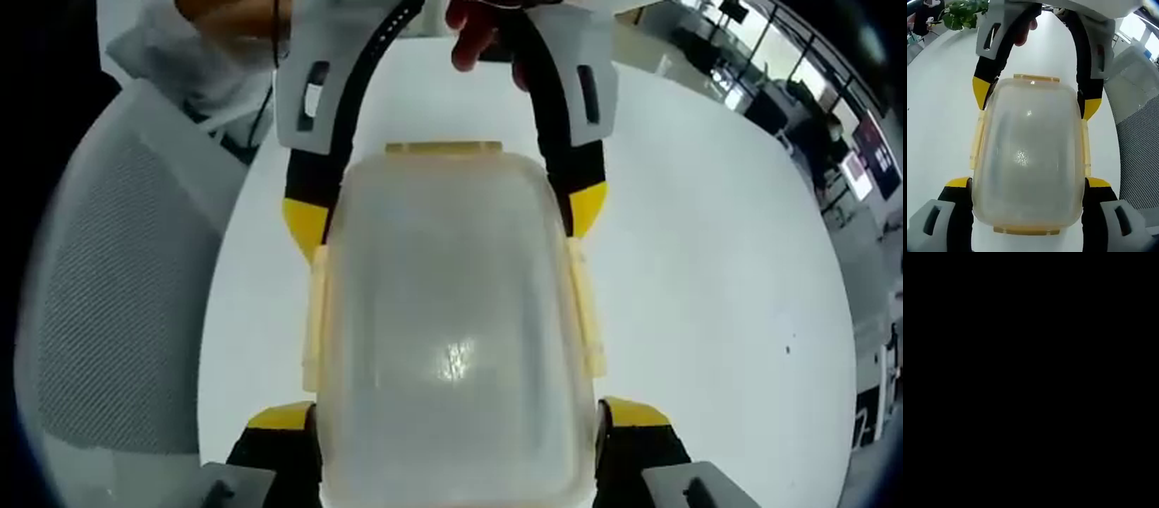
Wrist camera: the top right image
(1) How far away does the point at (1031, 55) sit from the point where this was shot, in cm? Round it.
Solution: 27cm.
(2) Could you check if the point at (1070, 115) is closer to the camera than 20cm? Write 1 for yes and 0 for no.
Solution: 1
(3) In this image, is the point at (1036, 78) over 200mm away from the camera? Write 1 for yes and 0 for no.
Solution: 0
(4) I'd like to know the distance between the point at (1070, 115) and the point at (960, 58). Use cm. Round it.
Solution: 39cm.
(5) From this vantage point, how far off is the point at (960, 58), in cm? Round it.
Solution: 27cm.
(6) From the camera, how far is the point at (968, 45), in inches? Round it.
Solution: 12in.
